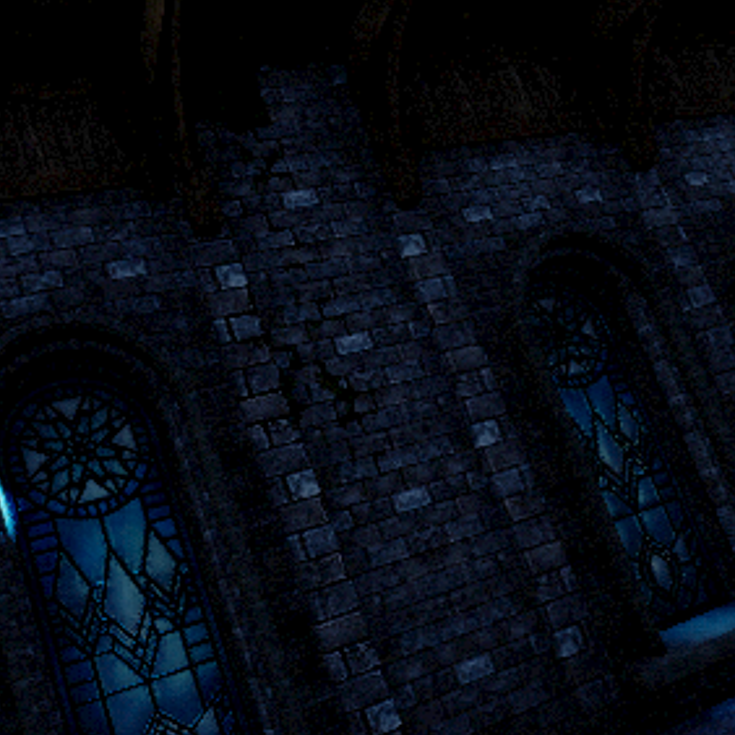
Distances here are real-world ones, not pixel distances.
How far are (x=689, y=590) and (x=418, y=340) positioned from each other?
3.69m

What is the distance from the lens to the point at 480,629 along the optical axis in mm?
6902

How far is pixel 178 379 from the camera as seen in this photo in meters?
6.55

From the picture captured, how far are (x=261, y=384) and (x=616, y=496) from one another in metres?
3.82

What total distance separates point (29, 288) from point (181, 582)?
2683 mm

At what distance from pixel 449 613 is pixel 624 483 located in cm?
265

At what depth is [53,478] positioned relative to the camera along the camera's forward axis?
656 centimetres

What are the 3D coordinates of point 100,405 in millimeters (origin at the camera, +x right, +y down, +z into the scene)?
(-2264, 331, 6938)

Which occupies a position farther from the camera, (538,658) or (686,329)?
(686,329)

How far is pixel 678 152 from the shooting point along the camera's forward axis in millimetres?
10047

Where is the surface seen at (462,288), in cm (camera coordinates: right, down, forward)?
(90, -74, 822)

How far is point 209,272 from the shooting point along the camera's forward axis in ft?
23.8

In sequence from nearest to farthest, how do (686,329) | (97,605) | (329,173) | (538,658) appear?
(97,605) < (538,658) < (329,173) < (686,329)

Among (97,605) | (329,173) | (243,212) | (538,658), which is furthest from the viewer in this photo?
(329,173)

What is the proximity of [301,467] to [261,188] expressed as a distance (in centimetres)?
271

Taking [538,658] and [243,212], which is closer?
[538,658]

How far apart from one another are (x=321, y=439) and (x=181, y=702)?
2419 millimetres

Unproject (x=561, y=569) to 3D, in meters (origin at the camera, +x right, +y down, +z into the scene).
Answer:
(1.71, 1.80, 7.32)

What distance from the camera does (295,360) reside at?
7.29 metres

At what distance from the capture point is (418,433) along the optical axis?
7430 millimetres

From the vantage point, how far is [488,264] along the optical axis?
27.7ft

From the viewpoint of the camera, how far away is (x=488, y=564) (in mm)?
7168
